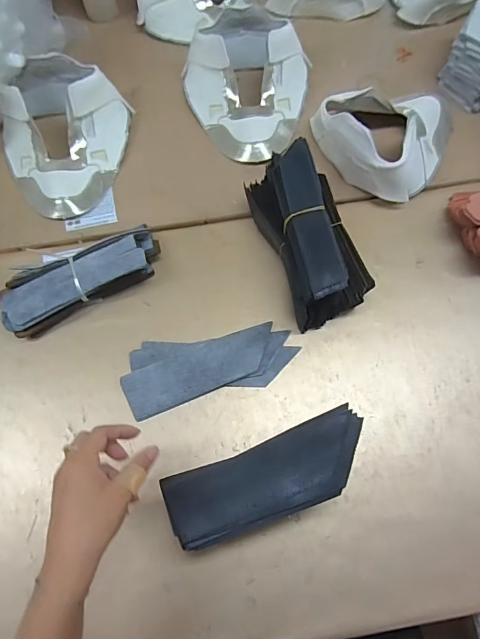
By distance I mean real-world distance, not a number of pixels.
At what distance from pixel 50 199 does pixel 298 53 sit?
0.421 meters

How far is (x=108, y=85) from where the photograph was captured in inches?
24.31

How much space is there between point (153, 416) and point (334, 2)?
2.290 feet

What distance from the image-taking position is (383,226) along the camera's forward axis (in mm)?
581

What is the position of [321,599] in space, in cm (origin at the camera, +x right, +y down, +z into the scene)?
(8.5, 29.4, 39.1)

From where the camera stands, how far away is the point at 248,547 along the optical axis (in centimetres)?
41.3

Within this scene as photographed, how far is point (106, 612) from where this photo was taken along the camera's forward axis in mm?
380

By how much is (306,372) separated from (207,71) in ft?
1.519

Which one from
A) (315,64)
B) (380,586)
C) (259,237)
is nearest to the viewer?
(380,586)

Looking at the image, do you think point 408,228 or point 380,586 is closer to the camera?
point 380,586

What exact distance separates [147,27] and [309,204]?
18.22 inches

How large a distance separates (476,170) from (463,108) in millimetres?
116

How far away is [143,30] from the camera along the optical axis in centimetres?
73.0

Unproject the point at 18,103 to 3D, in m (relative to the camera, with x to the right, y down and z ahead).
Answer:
(-0.295, -0.283, 0.590)

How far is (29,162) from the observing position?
23.95 inches

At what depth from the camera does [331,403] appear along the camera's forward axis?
482 mm

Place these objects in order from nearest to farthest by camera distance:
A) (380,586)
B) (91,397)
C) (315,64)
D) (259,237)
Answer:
1. (380,586)
2. (91,397)
3. (259,237)
4. (315,64)

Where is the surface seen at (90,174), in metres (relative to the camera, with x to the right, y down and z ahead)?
(-0.210, -0.199, 0.607)

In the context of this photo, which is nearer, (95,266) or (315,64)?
(95,266)

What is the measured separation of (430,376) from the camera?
0.490 metres

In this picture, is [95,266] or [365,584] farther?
[95,266]

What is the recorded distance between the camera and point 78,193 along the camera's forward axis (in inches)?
23.31

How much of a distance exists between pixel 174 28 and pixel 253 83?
0.167 metres
